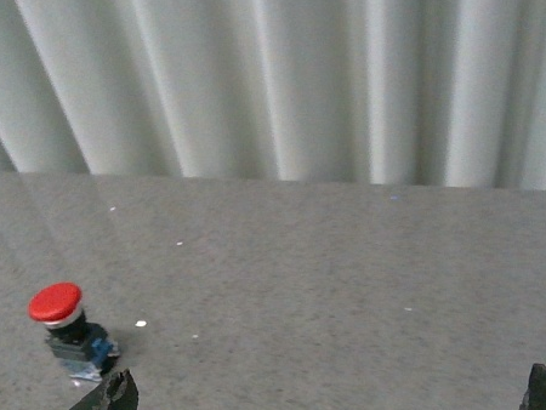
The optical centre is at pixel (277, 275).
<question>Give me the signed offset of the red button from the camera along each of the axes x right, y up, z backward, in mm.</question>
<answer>(-160, -22, -345)</answer>
